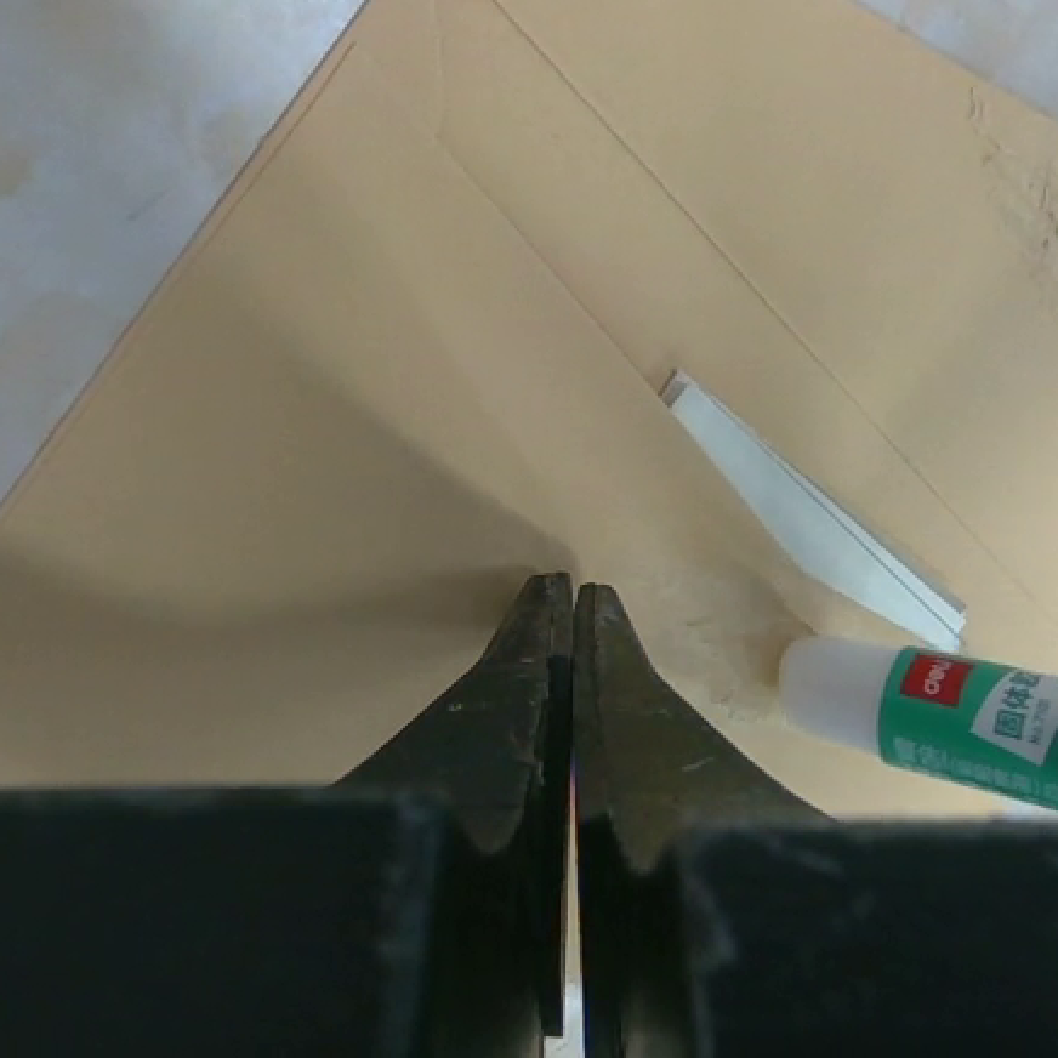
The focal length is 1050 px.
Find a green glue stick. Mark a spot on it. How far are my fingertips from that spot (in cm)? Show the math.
Where the fingertips would meet: pixel (567, 612), depth ≈ 14.9 cm
Green glue stick: pixel (954, 717), depth ≈ 15.4 cm
Ahead = object depth − fingertip depth = 15.4 − 14.9 = 0.5 cm
Right of the fingertips ≈ 5.7 cm
Down from the fingertips ≈ 1.6 cm
Straight-line distance = √(ahead² + right² + down²) = √(0.5² + 5.7² + 1.6²) = 5.9 cm
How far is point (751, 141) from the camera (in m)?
0.146
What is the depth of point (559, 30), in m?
0.126
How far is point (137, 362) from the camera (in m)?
0.113
